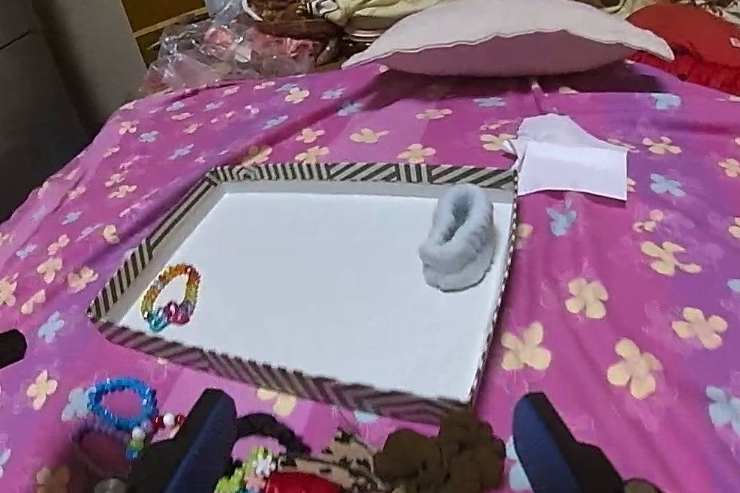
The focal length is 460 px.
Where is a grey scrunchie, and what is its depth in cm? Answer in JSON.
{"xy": [459, 248], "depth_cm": 30.9}
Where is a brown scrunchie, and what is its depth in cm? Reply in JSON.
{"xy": [451, 469], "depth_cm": 20.9}
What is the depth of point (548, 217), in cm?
37.5
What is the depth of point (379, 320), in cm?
33.1
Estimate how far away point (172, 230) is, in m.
0.443
